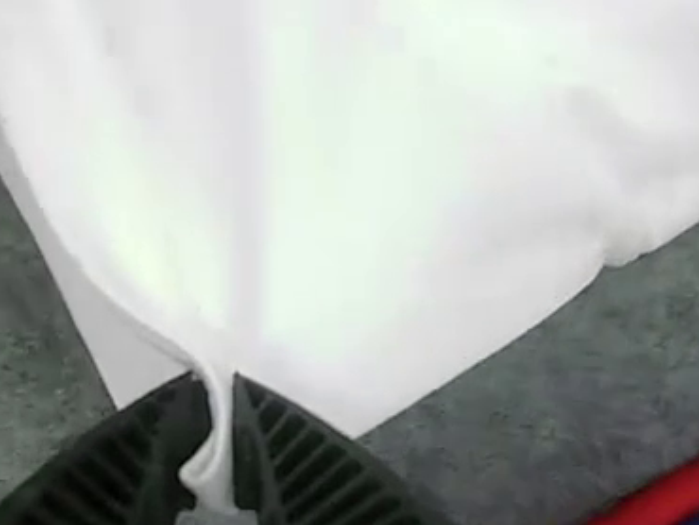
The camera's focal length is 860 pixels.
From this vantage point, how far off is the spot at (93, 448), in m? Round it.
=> About 0.11m.
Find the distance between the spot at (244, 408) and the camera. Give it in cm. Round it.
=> Close to 13cm.
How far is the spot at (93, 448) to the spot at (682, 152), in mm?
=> About 151mm, straight-line.
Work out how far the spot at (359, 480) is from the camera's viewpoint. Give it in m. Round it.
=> 0.11m from the camera.
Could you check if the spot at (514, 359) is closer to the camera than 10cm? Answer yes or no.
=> No
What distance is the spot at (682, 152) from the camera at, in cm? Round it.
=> Depth: 20cm.
